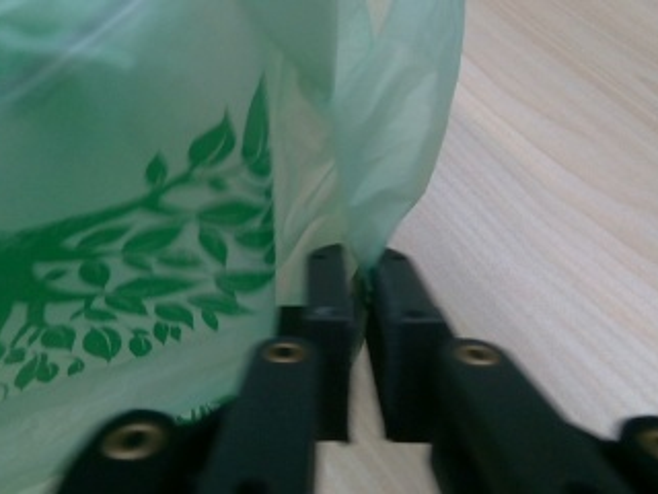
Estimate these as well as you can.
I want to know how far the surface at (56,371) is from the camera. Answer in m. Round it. 0.17
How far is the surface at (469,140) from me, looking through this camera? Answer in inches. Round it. 9
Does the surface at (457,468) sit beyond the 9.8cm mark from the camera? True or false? False.
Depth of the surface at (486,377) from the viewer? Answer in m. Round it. 0.07
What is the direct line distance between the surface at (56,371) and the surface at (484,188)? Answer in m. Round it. 0.20
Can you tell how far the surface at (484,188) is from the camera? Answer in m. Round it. 0.21
